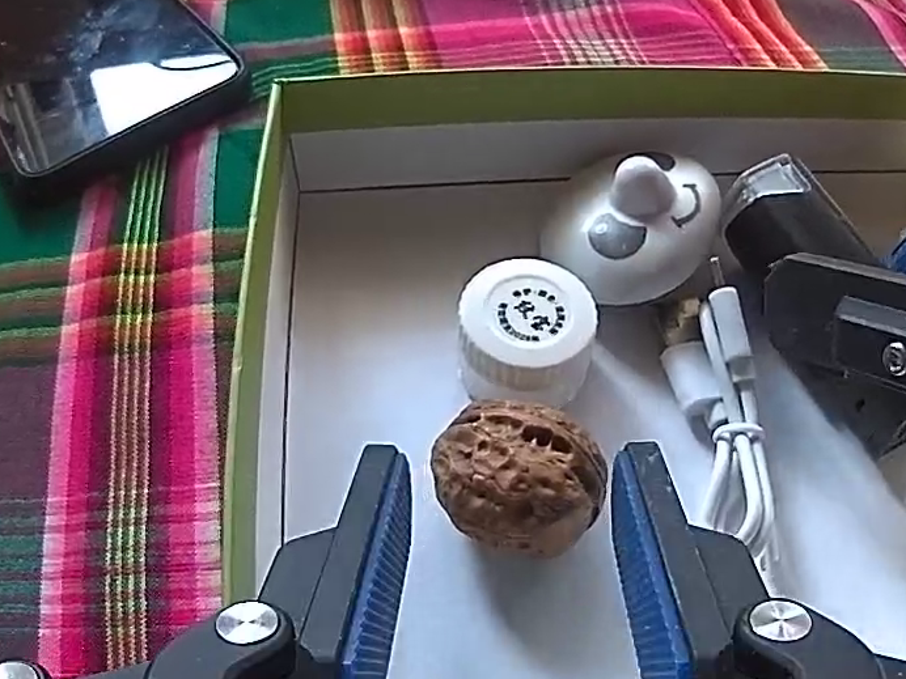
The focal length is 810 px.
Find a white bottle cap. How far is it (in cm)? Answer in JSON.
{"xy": [526, 319], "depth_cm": 15.3}
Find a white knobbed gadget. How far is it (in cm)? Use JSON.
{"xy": [635, 224], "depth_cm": 16.9}
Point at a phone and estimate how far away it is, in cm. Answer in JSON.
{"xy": [92, 41], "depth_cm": 22.7}
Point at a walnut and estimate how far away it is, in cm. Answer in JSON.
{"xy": [520, 476], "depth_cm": 12.6}
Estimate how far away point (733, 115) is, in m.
0.193
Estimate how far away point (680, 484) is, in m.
0.152
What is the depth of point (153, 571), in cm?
13.4
